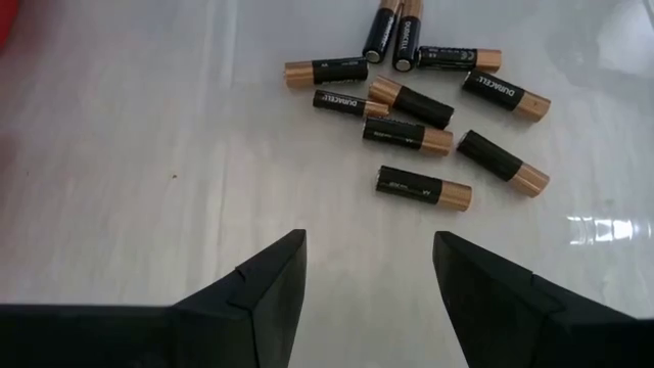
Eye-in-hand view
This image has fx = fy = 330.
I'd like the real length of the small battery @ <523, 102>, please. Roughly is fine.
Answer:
Approx. 5 cm.
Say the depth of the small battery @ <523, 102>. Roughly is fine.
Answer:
Approx. 19 cm.
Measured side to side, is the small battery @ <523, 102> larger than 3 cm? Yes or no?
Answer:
No.
